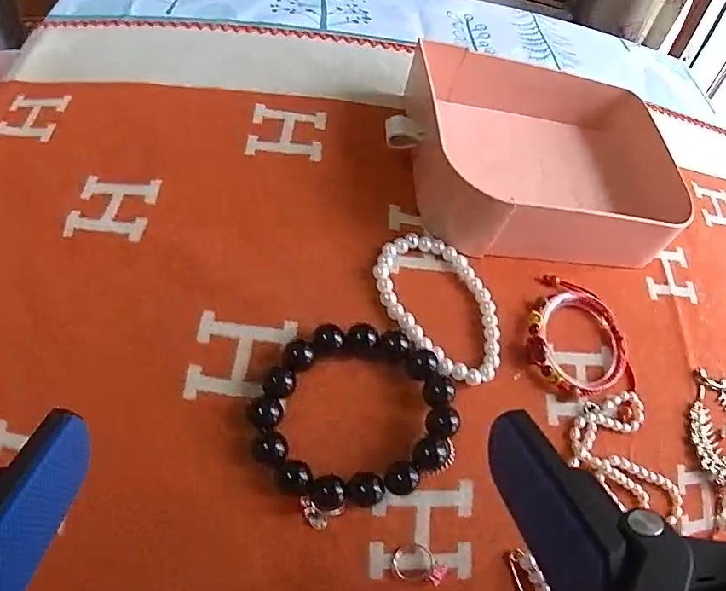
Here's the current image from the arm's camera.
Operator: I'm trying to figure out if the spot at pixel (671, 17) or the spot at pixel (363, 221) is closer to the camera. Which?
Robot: The spot at pixel (363, 221).
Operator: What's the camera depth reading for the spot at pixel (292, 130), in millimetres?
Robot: About 307 mm.
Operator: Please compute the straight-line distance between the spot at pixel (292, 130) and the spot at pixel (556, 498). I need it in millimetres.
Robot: About 272 mm.
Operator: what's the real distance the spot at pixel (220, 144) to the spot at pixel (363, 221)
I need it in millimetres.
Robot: About 98 mm.
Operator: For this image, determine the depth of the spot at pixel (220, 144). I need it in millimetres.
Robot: About 293 mm.
